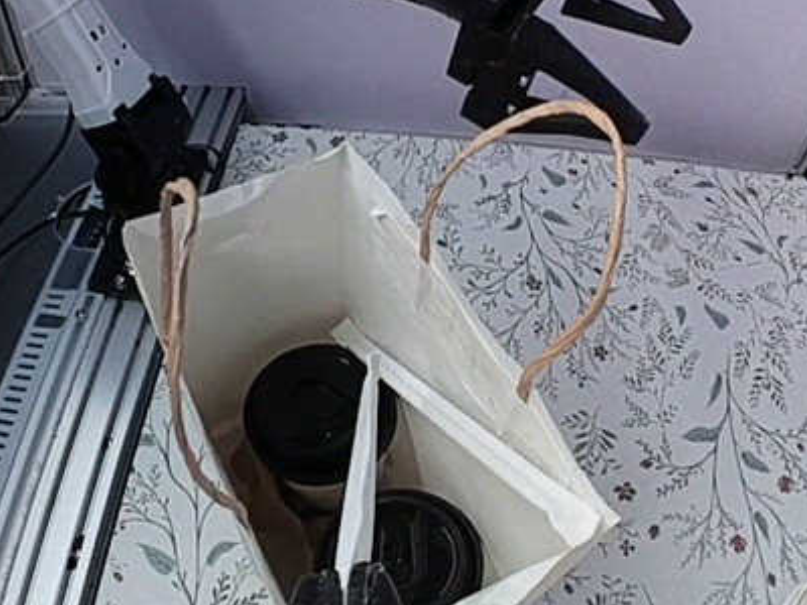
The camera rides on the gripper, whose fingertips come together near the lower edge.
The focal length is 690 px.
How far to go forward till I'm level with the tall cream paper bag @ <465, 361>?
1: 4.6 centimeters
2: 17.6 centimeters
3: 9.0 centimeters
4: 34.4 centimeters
2: 17.6 centimeters
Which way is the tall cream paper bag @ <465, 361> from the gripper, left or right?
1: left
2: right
2: right
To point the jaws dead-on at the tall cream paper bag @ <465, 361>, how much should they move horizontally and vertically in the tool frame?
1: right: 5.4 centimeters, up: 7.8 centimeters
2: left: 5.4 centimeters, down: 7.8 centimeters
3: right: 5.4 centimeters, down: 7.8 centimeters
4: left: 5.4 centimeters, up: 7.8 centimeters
3: right: 5.4 centimeters, down: 7.8 centimeters
